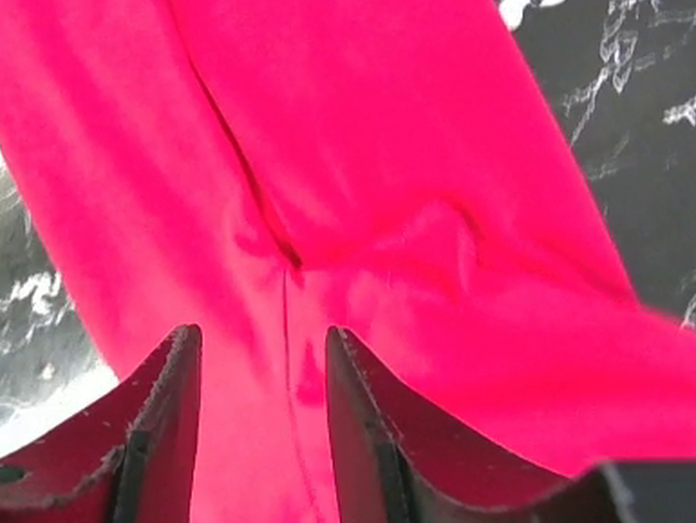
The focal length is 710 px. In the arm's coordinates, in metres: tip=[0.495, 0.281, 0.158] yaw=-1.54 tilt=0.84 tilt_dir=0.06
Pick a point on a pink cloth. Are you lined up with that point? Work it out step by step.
Pink cloth: at (317, 44)
Spot straight below the gripper: (277, 290)
Offset right in the picture ≈ 0.017 m
Offset up in the picture ≈ 0.098 m
Picture right, in the arm's axes = (cos(yaw), sin(yaw)) = (cos(-1.54), sin(-1.54)) = (0.031, -1.000)
Picture up, in the arm's axes = (-sin(yaw), cos(yaw)) = (1.000, 0.031)
Move = offset right × picture right + offset up × picture up = 0.017 × (0.031, -1.000) + 0.098 × (1.000, 0.031) = (0.099, -0.014) m
Target = tip + move = (0.495, 0.281) + (0.099, -0.014) = (0.594, 0.267) m
Distance to move = √(0.099² + (-0.014)²) = 0.100 m
Lined up (within 0.02 m)? 0.100 ≥ 0.02, so no
